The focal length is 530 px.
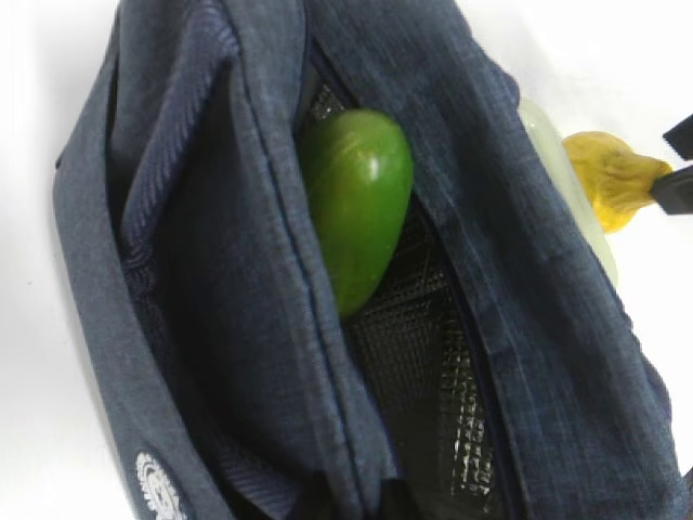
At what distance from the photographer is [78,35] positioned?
0.31 m

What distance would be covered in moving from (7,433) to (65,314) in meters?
0.06

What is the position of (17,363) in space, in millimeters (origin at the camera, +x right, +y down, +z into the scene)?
(-164, 60, 268)

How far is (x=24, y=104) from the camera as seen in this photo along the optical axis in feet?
0.97

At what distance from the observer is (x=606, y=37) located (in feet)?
1.60

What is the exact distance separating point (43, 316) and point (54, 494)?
0.09m

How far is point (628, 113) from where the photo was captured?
479 mm

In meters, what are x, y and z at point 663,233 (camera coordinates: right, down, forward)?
(0.273, -0.008, 0.463)

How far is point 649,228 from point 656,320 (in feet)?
0.26

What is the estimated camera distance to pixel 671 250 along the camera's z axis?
1.518 feet

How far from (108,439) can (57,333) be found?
6.0 centimetres

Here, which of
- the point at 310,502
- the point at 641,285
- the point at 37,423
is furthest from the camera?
the point at 641,285

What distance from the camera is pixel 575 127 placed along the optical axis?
44.7 cm

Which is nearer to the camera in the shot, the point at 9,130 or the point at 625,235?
the point at 9,130

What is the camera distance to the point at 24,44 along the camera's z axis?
0.984 ft

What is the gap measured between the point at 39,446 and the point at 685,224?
1.678ft

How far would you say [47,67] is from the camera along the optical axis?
0.30 m

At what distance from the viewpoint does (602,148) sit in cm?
32.9

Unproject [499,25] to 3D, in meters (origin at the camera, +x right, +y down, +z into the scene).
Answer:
(0.126, -0.178, 0.440)

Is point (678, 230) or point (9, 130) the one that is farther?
point (678, 230)

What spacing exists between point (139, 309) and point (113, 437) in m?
0.14

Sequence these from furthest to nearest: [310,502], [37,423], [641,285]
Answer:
[641,285]
[37,423]
[310,502]
